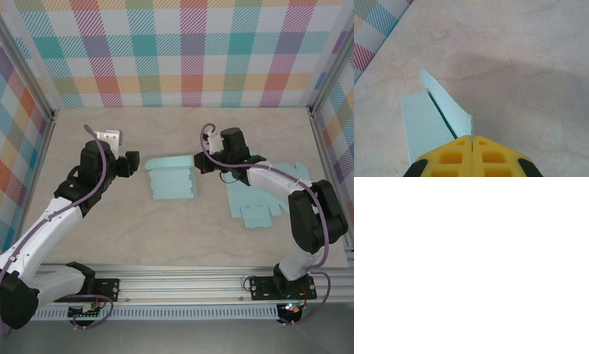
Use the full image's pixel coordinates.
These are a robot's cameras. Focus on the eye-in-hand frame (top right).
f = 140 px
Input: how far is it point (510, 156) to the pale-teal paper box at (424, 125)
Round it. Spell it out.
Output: eleven centimetres
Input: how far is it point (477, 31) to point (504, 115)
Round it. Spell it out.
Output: twenty centimetres
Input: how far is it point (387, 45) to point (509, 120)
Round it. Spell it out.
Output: fifty-two centimetres
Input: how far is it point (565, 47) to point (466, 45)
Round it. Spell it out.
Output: nineteen centimetres
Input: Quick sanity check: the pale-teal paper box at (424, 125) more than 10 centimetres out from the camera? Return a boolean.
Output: true
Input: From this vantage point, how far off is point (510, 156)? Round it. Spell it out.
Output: six centimetres
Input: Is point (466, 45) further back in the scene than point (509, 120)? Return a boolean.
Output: true
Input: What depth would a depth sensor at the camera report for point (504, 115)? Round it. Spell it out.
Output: twenty-three centimetres
